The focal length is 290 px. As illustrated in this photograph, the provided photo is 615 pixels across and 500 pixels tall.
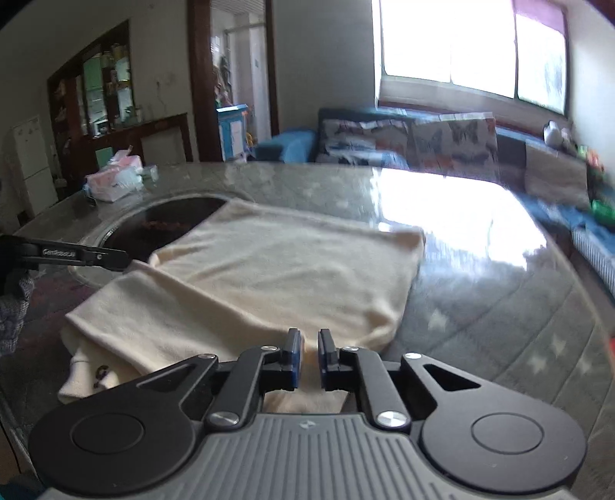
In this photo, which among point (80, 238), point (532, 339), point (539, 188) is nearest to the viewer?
point (532, 339)

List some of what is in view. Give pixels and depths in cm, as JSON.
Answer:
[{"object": "garment", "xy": [277, 277], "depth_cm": 26.1}]

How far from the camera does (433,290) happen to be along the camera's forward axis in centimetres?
24.9

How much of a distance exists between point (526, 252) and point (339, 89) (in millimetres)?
2011

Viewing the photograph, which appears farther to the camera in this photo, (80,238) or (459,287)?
(80,238)

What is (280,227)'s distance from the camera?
0.34 metres

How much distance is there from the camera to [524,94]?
1.79 metres

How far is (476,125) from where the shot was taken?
1.48 metres

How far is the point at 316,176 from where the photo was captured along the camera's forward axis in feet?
1.76

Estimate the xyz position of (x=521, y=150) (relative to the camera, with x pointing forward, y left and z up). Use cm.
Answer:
(148.2, -152.3, 83.2)

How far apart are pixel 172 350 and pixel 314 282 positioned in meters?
0.13

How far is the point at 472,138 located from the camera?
1.52 m

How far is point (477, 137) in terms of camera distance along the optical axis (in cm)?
150.2

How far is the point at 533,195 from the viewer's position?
1418 millimetres

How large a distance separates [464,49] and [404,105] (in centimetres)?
101.0

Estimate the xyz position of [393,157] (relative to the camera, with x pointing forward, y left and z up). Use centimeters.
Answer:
(163.2, -52.9, 68.4)

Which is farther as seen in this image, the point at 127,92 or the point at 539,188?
the point at 127,92

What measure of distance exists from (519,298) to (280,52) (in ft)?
7.64
